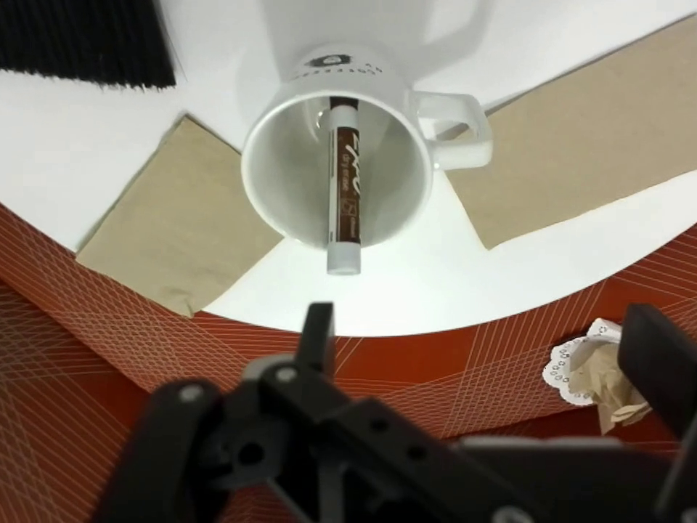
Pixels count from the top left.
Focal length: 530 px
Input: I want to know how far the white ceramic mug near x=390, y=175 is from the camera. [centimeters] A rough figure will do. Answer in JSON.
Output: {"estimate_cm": 30}
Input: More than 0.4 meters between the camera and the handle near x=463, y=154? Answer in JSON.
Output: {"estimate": false}
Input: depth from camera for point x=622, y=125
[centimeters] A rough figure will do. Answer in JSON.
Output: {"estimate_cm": 33}
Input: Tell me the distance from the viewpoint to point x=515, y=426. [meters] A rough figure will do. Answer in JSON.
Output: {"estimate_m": 1.08}
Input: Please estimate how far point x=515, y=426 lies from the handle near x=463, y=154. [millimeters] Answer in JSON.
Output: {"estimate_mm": 956}
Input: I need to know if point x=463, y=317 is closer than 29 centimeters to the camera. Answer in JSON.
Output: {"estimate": false}
